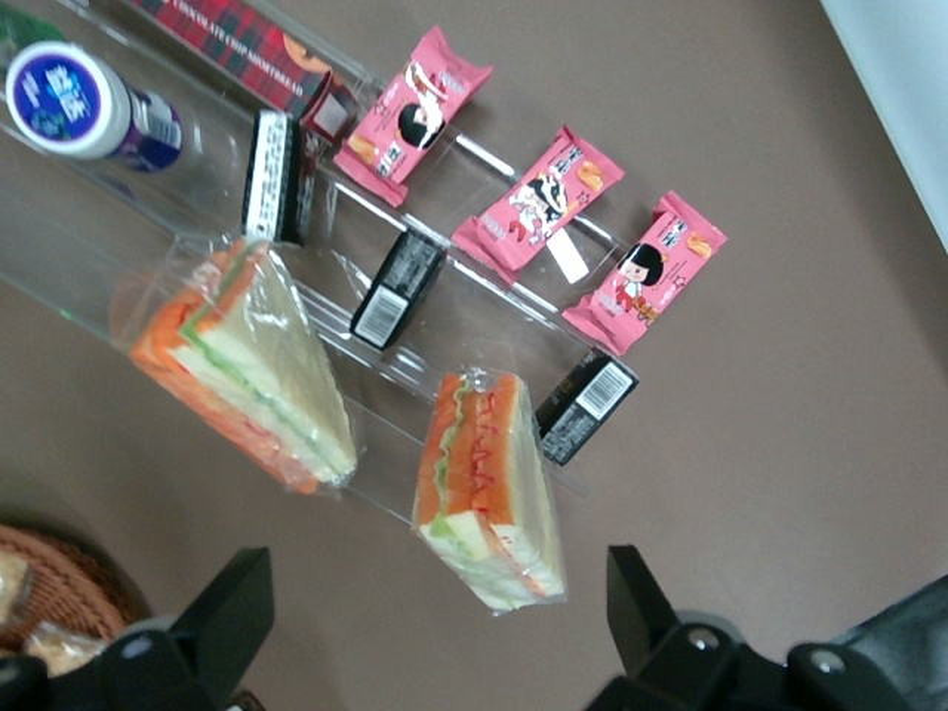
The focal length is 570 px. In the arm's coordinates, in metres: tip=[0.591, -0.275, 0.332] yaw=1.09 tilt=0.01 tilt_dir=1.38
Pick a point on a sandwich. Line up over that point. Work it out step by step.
Sandwich: pixel (482, 514)
Going straight down, the gripper lands at: (459, 426)
Error right in the picture ≈ 0.010 m
Error up in the picture ≈ -0.026 m
Picture right, in the arm's axes = (cos(yaw), sin(yaw)) = (cos(1.09), sin(1.09)) = (0.462, 0.887)
Picture up, in the arm's axes = (-sin(yaw), cos(yaw)) = (-0.887, 0.462)
Move = error right * picture right + error up * picture up = 0.010 * (0.462, 0.887) + (-0.026) * (-0.887, 0.462) = (0.028, -0.003) m
New position = tip + move = (0.591, -0.275) + (0.028, -0.003) = (0.619, -0.278) m
Length of the move = sqrt(0.028^2 + (-0.003)^2) = 0.028 m
Already lined up (within 0.02 m)? 0.028 >= 0.02, so no
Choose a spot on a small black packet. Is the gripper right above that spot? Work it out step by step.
Small black packet: pixel (594, 388)
Going straight down, the gripper lands at: (459, 426)
Error right in the picture ≈ 0.081 m
Error up in the picture ≈ 0.007 m
Picture right, in the arm's axes = (cos(yaw), sin(yaw)) = (cos(1.09), sin(1.09)) = (0.462, 0.887)
Picture up, in the arm's axes = (-sin(yaw), cos(yaw)) = (-0.887, 0.462)
Move = error right * picture right + error up * picture up = 0.081 * (0.462, 0.887) + 0.007 * (-0.887, 0.462) = (0.031, 0.075) m
New position = tip + move = (0.591, -0.275) + (0.031, 0.075) = (0.622, -0.200) m
Length of the move = sqrt(0.031^2 + 0.075^2) = 0.081 m
Lined up (within 0.02 m)? 0.081 >= 0.02, so no
